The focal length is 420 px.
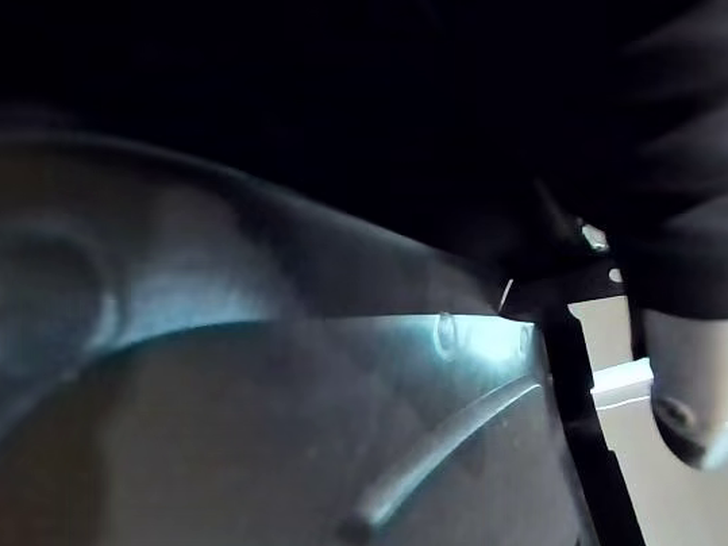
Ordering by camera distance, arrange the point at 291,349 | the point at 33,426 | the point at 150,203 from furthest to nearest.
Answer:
the point at 291,349 → the point at 150,203 → the point at 33,426

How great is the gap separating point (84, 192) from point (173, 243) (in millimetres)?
18

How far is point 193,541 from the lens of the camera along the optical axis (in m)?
0.087

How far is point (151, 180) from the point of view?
10.2 centimetres

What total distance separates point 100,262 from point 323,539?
3.56 inches

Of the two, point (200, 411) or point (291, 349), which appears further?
point (291, 349)

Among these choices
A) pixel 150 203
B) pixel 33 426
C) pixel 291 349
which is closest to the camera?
pixel 33 426

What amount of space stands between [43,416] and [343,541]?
3.36 inches

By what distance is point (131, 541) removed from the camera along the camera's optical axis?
0.079m

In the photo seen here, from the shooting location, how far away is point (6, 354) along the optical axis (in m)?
0.074

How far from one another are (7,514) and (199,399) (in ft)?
0.119

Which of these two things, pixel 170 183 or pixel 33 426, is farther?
pixel 170 183

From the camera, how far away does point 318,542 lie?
11.2cm

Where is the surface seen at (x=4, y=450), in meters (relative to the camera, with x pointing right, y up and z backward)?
(-0.057, -0.028, -0.070)

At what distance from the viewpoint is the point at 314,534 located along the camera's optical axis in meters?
0.112

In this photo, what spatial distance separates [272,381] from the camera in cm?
11.4

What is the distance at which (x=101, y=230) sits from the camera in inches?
3.51

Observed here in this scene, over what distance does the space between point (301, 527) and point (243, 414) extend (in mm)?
35

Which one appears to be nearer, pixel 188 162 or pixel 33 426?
pixel 33 426

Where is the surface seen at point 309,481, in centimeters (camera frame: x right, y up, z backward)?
(-1.5, -5.8, -11.6)

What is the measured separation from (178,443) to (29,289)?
1.58 inches

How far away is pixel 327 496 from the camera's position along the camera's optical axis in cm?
12.0

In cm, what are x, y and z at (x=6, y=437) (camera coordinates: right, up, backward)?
(-5.7, -2.7, -7.1)
